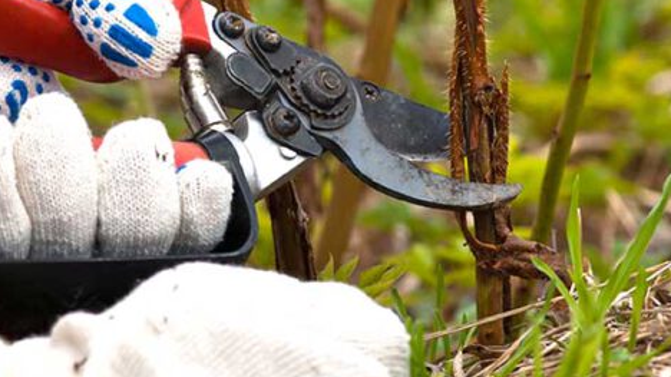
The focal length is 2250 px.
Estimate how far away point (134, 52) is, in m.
0.712
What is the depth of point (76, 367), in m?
0.635
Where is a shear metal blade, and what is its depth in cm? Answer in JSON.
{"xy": [406, 172], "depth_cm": 73.4}
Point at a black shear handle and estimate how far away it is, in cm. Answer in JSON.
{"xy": [35, 278], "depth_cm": 66.8}
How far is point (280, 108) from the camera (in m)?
0.730
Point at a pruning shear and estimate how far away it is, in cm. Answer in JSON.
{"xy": [212, 80], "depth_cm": 73.8}
